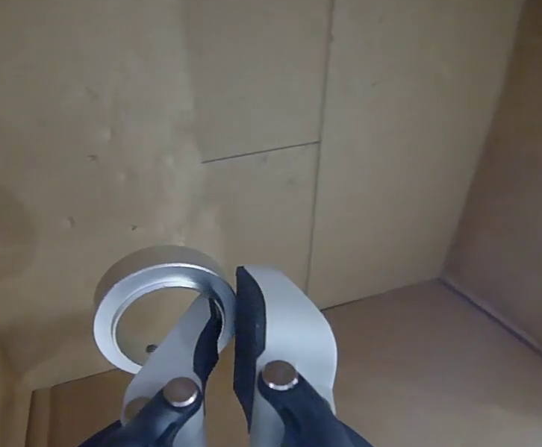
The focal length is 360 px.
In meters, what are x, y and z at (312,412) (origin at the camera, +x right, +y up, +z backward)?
(0.008, -0.041, -0.073)

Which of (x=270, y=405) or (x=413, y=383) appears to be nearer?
(x=270, y=405)

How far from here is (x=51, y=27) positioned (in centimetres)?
12.5

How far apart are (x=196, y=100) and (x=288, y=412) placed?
0.424ft

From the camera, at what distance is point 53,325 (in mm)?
171

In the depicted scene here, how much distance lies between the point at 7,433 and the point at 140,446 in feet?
0.43

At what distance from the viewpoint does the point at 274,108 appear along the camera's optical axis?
6.77 inches

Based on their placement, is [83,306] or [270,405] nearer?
[270,405]

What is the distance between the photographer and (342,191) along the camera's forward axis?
8.22 inches

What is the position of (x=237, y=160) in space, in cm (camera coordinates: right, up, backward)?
(-1.8, 2.8, -17.6)

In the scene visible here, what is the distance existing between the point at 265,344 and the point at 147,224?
10.3 cm

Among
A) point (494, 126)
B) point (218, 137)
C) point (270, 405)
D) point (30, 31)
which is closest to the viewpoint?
point (270, 405)

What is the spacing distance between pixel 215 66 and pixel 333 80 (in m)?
0.06

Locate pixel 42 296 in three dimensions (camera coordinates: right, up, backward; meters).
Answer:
(-0.114, -0.037, -0.163)

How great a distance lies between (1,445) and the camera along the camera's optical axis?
5.08 inches

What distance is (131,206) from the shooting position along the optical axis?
0.16 m

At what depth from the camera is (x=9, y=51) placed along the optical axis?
122 millimetres

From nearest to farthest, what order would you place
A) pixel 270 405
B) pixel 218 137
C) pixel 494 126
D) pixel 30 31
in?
1. pixel 270 405
2. pixel 30 31
3. pixel 218 137
4. pixel 494 126

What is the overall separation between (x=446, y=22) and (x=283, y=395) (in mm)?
192

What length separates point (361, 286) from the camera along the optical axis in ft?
0.82

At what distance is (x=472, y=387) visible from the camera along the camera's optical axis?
19.1 cm

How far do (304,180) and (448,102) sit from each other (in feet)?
0.30

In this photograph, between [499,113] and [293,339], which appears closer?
[293,339]
